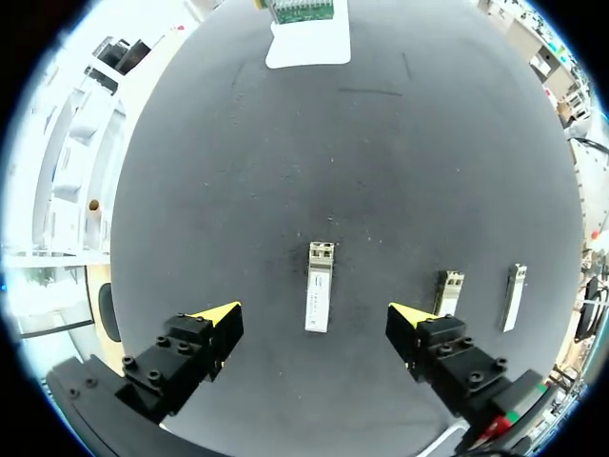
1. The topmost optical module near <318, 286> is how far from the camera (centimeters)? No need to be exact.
From where the picture was taken, the topmost optical module near <318, 286> is about 12 cm away.
